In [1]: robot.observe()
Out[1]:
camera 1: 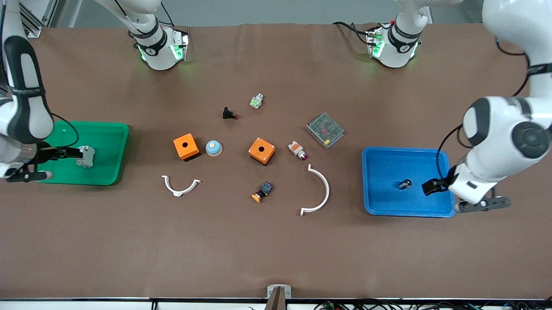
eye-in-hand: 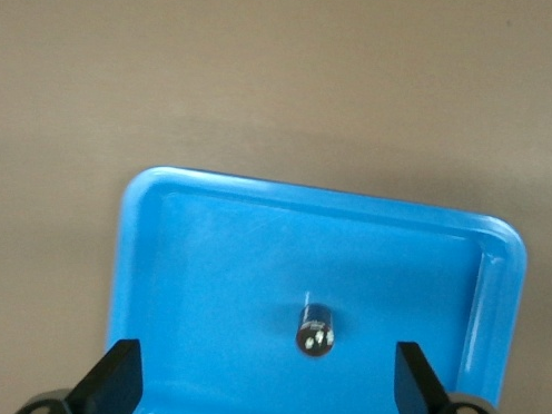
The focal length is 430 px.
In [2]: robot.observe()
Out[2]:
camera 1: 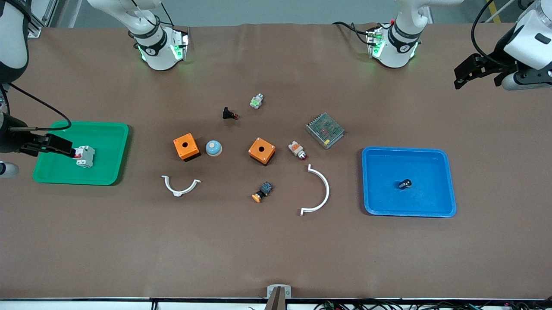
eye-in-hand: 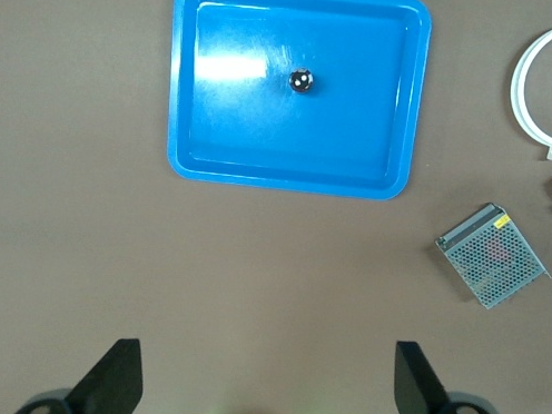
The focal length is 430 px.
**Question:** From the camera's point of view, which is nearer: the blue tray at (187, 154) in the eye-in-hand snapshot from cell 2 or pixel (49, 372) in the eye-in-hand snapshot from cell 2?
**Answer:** It's the blue tray at (187, 154) in the eye-in-hand snapshot from cell 2.

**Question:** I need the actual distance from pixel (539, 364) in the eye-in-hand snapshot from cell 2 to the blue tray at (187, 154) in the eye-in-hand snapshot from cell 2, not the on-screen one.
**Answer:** About 630 mm, straight-line.

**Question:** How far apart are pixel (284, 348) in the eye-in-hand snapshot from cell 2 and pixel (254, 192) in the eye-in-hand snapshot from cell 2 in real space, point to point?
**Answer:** About 254 mm, straight-line.

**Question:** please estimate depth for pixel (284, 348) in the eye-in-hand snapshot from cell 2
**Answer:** Depth: 685 mm.

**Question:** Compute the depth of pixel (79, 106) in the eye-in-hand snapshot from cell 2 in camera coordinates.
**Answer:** Approximately 627 mm.

